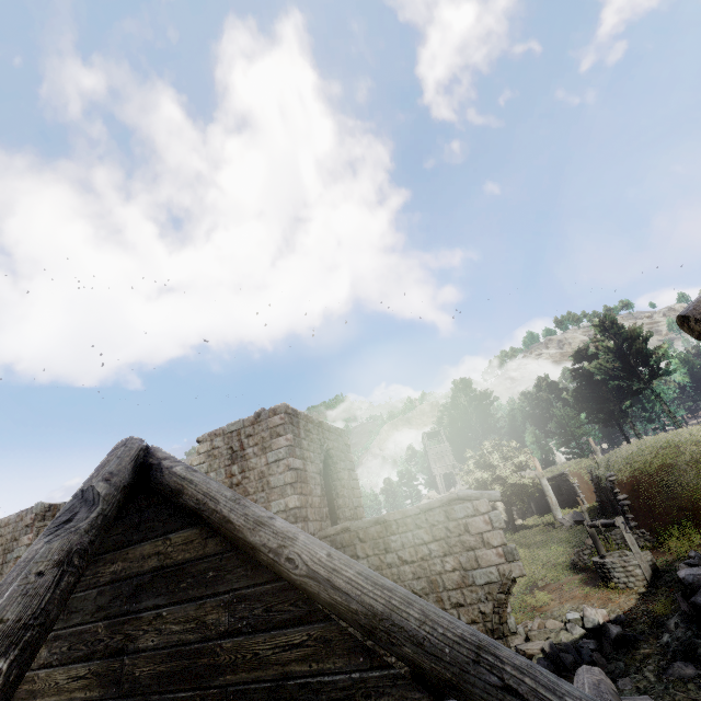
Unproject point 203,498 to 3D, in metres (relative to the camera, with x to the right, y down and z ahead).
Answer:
(-1.60, 1.61, 3.81)

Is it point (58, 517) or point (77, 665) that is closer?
point (58, 517)

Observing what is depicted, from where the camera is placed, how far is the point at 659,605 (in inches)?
415

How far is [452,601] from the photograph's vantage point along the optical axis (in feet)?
32.3

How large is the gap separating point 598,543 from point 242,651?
1689 centimetres

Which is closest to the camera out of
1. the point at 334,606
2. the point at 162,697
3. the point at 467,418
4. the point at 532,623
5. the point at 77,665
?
the point at 334,606

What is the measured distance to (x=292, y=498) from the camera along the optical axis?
1166 centimetres

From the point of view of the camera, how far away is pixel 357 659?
2777 millimetres

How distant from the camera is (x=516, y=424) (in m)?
55.2

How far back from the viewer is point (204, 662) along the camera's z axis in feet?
11.0

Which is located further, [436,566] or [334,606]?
[436,566]

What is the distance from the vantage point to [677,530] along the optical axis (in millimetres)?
14172

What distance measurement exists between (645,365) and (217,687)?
42.4 meters

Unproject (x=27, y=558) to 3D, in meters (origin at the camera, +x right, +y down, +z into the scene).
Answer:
(-2.45, 1.57, 2.66)

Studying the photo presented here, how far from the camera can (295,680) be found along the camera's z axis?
294 centimetres

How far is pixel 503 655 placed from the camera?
2379 mm

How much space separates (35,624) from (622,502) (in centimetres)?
2046

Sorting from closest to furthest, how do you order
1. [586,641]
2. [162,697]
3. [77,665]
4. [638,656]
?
1. [162,697]
2. [77,665]
3. [638,656]
4. [586,641]

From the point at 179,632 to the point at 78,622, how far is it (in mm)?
1763

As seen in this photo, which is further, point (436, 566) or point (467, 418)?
point (467, 418)

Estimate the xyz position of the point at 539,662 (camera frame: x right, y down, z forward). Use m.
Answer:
(5.27, 8.69, 9.77)

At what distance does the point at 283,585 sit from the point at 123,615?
2.26m

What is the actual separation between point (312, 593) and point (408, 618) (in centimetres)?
84
